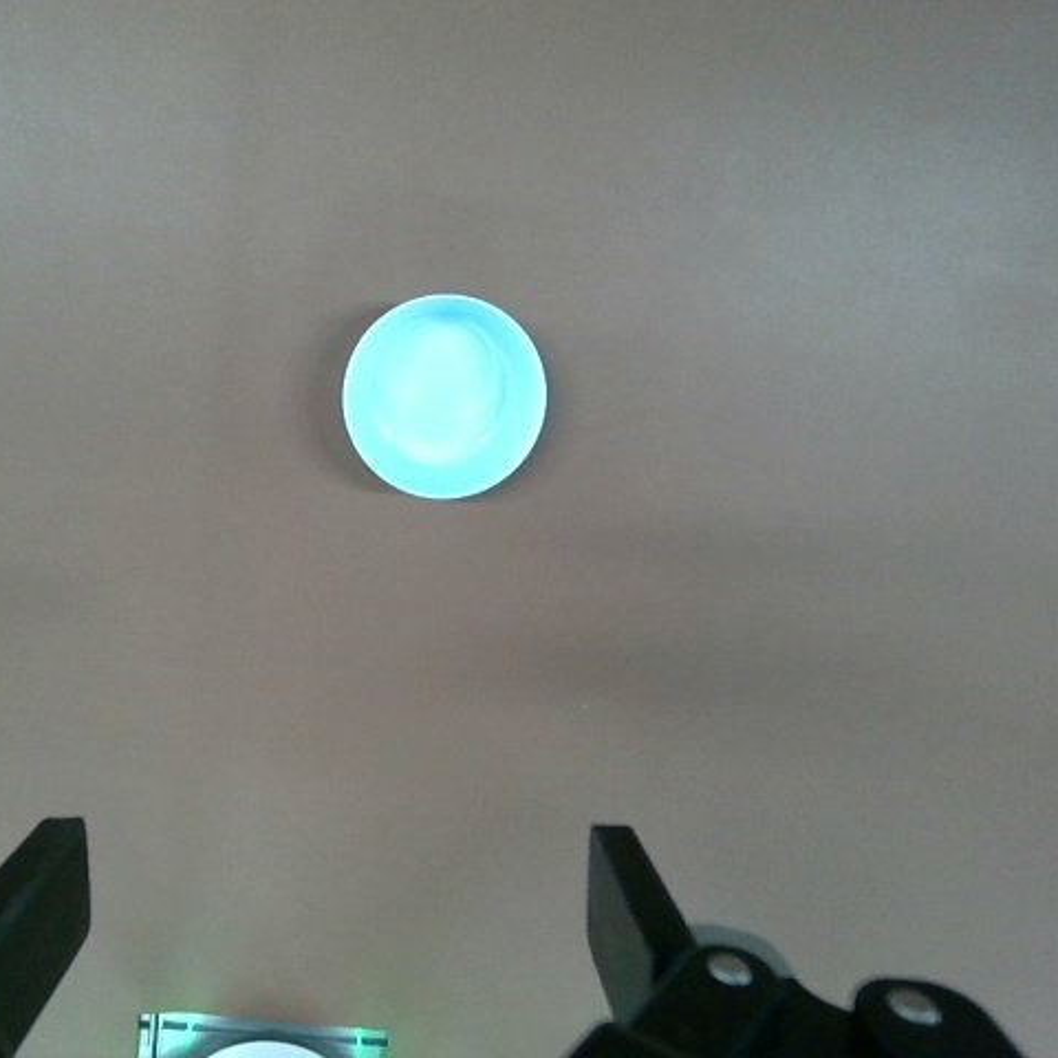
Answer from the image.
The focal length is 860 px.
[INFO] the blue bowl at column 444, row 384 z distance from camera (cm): 53.4
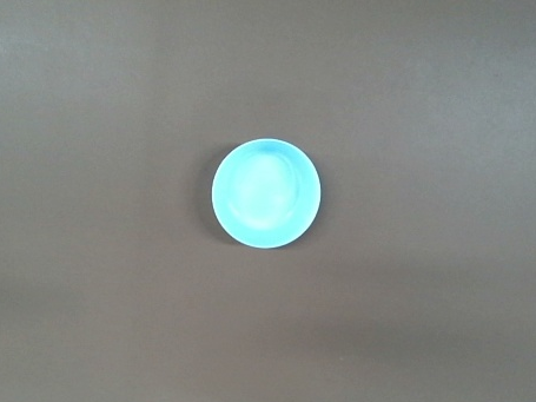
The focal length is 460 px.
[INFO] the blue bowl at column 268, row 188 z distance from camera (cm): 53.5
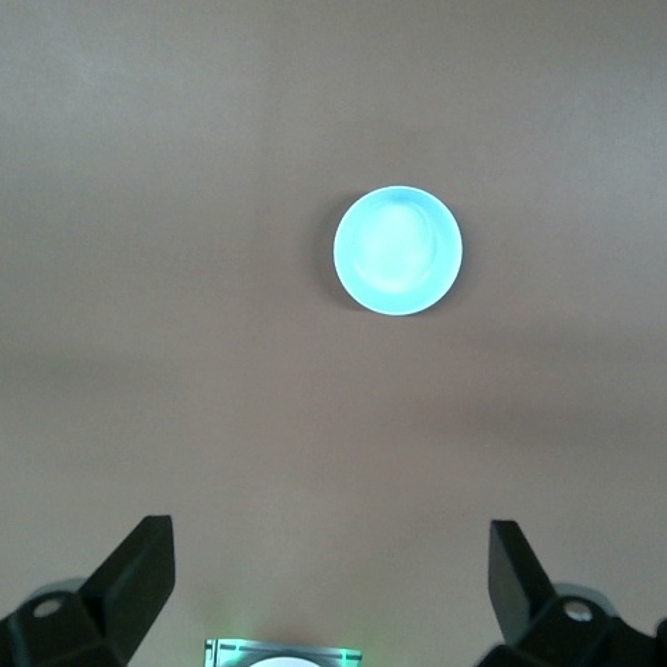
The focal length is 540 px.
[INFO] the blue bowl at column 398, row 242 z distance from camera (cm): 53.4
